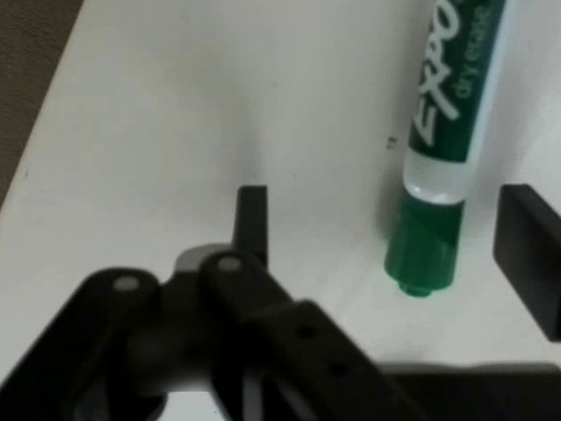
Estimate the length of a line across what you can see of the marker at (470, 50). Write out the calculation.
Real size: about 1.6 cm
Edges: (426, 41), (498, 57)
Size in the image = sqrt((498 - 426)^2 + (57 - 41)^2) = 74 px
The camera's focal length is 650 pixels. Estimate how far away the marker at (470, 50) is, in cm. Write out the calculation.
Distance from the camera = focal length * real size / size in the image = 650 * 1.6 / 74 = 14.1 cm
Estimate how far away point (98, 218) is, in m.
0.178
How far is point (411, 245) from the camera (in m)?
0.164
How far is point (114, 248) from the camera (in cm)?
18.1
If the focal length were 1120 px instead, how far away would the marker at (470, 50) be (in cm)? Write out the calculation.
Distance from the camera = focal length * real size / size in the image = 1120 * 1.6 / 74 = 24.2 cm
